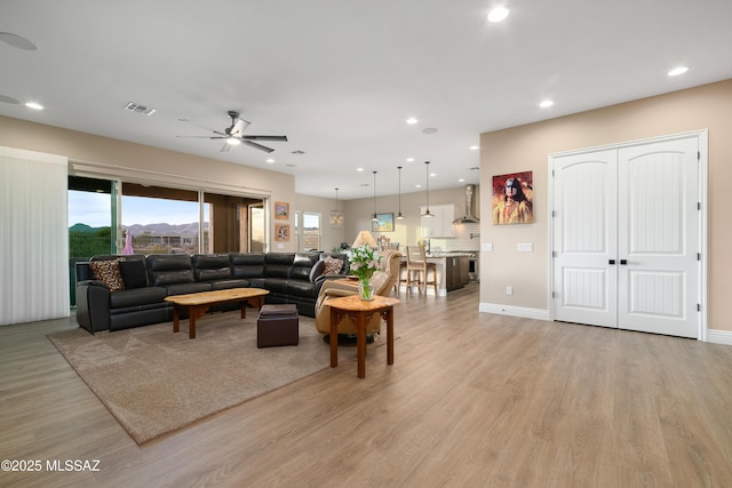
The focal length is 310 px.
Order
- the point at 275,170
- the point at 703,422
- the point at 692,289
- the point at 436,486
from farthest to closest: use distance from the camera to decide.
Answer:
the point at 275,170, the point at 692,289, the point at 703,422, the point at 436,486

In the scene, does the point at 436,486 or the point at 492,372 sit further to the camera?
the point at 492,372

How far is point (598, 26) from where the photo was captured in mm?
2699

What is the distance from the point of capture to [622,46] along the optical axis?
2.96 metres

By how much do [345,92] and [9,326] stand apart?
5.75 metres

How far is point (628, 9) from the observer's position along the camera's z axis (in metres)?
2.50

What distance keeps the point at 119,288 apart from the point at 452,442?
193 inches

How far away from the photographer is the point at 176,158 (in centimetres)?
634

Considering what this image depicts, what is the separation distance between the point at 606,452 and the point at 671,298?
3.30 metres

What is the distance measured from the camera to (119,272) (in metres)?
4.64

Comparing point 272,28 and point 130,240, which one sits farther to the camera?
point 130,240

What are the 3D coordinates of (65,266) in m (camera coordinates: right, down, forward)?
(-4.82, 0.37, 5.04)

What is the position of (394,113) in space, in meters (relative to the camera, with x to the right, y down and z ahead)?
(0.40, -1.88, 4.52)

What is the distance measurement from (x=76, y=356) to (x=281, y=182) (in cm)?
582

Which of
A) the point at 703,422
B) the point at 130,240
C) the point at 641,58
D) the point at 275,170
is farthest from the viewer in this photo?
the point at 275,170

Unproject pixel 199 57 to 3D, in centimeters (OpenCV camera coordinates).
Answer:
(-168, -188, 316)

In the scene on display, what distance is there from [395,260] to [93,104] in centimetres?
452

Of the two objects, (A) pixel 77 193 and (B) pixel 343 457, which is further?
(A) pixel 77 193

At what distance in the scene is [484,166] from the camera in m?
5.31

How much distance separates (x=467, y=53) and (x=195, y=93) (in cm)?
322

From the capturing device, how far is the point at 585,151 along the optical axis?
14.6ft

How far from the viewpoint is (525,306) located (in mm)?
4930

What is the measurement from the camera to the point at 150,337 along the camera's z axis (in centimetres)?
390
